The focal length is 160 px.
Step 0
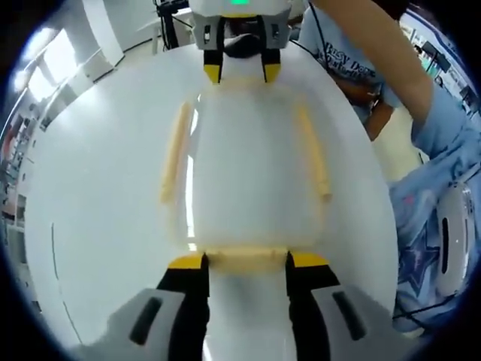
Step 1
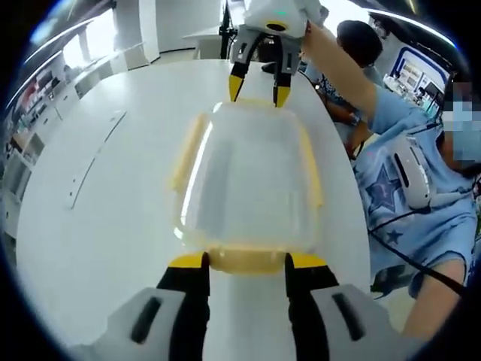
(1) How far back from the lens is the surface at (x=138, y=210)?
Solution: 19.4 cm
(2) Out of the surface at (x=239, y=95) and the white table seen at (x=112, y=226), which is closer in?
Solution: The white table seen at (x=112, y=226)
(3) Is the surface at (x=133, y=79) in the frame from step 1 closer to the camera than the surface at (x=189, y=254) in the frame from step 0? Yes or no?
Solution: No
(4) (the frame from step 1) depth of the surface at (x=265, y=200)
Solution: 22.2 cm
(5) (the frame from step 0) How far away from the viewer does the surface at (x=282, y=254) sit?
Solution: 10.8 cm
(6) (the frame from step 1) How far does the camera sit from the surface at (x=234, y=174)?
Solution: 23.8 cm
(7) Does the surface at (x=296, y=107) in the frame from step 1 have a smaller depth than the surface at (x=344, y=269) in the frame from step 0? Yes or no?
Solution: No
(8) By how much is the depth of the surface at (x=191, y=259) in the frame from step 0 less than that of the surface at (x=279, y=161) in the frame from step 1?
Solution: 16.7 cm
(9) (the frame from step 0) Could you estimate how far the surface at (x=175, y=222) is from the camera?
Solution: 13.0 cm
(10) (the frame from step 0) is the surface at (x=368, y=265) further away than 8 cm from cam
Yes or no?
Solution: Yes
